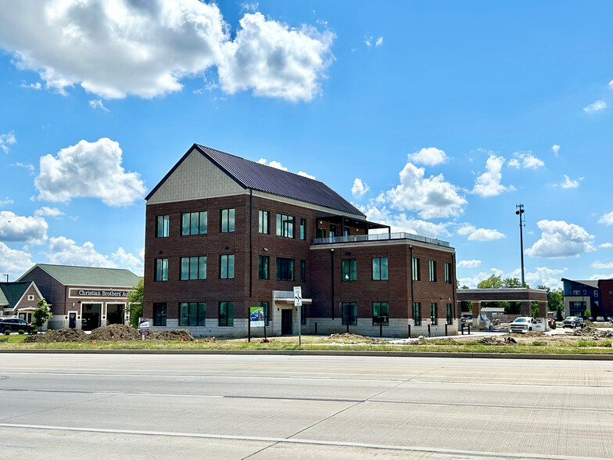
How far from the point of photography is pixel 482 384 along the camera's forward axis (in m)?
15.6

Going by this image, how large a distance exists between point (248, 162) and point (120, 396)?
140 feet

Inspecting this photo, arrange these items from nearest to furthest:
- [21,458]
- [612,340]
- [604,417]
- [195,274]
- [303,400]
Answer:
[21,458] < [604,417] < [303,400] < [612,340] < [195,274]

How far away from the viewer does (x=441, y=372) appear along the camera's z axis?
18719mm

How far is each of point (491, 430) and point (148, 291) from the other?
151ft

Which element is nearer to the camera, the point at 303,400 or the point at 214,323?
the point at 303,400

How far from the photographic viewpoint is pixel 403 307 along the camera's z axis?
47.9 metres

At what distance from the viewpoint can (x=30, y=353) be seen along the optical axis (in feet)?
107

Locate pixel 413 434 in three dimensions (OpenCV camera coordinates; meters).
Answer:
(1.65, 3.16, 9.62)

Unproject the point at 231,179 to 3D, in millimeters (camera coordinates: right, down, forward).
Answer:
(-5955, -3980, 49125)

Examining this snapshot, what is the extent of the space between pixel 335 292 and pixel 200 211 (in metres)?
12.9

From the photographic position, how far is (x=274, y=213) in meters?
50.8

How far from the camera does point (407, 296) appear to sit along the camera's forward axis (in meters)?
47.9

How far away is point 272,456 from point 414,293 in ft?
137

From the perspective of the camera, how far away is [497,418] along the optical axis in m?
10.9

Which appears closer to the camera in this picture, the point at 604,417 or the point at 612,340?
the point at 604,417

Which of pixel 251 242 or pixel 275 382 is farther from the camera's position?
pixel 251 242

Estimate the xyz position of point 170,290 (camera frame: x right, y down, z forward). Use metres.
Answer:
(-11.30, 5.02, 51.56)

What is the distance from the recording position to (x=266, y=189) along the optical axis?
165ft

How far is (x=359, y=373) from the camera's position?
742 inches

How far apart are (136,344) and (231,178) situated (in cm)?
1855

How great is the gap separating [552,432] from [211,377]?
1063cm

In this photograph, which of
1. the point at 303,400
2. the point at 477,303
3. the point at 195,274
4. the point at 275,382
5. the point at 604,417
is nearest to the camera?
the point at 604,417
